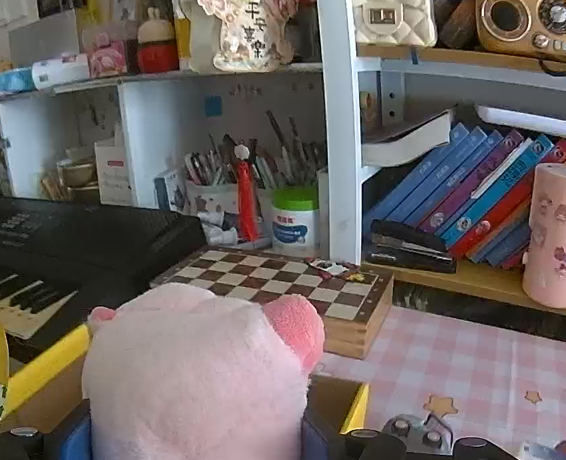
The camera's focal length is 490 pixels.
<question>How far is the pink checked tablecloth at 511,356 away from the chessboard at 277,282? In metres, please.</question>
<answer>0.298 m</answer>
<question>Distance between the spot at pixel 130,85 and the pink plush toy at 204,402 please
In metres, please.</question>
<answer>0.815 m</answer>
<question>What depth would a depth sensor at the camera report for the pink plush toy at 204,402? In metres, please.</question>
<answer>0.102 m</answer>
